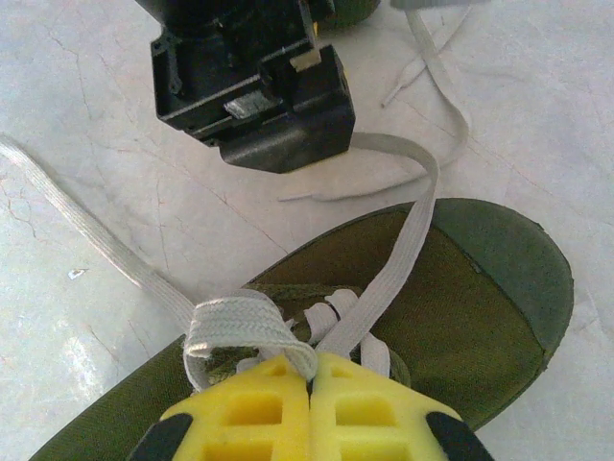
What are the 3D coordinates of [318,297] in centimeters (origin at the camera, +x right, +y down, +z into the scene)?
(0.7, 2.8, 16.1)

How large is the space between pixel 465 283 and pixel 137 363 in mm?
163

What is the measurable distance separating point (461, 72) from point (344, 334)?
7.84 inches

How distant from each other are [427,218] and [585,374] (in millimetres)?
109

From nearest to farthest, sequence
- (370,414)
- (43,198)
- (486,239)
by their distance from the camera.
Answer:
(370,414)
(486,239)
(43,198)

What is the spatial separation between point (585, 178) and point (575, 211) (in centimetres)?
2.3

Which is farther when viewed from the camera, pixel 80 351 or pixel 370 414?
pixel 80 351

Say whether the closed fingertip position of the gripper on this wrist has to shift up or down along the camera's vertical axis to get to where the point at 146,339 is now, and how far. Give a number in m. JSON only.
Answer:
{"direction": "down", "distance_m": 0.021}

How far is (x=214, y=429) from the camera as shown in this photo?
2.38 inches

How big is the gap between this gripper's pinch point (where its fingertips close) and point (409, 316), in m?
0.07

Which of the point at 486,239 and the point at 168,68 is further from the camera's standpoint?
the point at 486,239

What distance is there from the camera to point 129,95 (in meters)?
0.25

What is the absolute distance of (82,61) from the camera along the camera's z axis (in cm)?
26.5

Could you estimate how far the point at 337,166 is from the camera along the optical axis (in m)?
0.22

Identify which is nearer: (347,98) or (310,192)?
(347,98)

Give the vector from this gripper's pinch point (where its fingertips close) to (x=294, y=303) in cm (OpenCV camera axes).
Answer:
(-0.5, -0.5, 6.8)

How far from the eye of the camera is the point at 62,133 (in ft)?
0.80

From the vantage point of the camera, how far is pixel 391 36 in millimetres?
254

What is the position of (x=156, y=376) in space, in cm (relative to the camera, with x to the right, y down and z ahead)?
(-5.9, 5.9, 15.2)

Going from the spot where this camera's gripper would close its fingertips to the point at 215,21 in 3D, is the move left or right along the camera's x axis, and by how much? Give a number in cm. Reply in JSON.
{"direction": "left", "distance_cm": 3.0}

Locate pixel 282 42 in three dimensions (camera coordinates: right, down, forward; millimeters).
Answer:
(-6, -60, 119)

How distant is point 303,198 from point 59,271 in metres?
0.14

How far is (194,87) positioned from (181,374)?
110mm

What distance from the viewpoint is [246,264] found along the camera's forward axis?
20.6cm

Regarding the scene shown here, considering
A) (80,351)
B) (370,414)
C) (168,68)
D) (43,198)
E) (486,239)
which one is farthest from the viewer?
(43,198)

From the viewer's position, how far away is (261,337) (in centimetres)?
7.0

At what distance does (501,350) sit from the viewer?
0.14m
